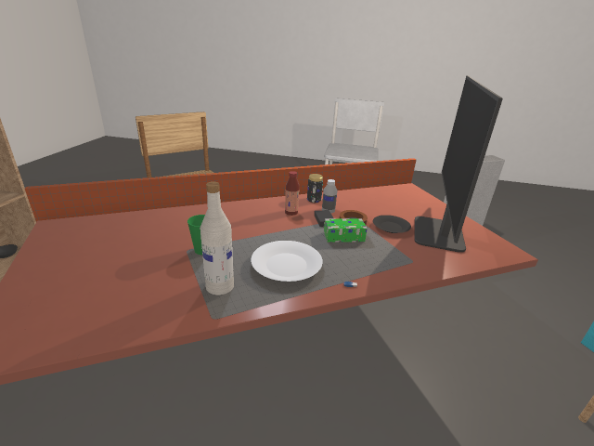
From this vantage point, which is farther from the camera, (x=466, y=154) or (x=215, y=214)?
(x=466, y=154)

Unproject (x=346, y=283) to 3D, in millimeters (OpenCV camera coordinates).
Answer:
(141, 172, 982)

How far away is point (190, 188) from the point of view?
1.374 metres

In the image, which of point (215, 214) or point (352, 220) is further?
point (352, 220)

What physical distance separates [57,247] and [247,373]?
0.902 meters

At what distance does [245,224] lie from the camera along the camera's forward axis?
1.272 m

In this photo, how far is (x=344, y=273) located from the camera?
1035 mm

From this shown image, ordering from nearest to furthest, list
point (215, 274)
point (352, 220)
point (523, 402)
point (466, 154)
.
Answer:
point (215, 274) < point (466, 154) < point (352, 220) < point (523, 402)

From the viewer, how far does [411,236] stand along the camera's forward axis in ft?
4.110

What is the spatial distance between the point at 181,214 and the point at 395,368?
1160 millimetres

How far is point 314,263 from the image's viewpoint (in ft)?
3.449

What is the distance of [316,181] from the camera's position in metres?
1.417

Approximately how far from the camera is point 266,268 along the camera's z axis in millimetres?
1027

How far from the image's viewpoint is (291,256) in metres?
1.092

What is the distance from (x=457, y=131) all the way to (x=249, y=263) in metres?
0.882

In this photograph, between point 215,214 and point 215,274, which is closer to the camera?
point 215,214

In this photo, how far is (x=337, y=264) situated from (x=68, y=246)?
2.775 feet

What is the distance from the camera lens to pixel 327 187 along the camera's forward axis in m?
1.350

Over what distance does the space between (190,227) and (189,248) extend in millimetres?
109

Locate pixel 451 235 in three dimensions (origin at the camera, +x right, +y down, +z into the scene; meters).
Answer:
(0.558, 0.045, 1.253)

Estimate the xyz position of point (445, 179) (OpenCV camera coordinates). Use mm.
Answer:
(567, -165, 1329)

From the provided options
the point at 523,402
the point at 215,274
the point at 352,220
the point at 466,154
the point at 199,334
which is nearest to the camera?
the point at 199,334

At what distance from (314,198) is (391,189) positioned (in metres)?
0.425
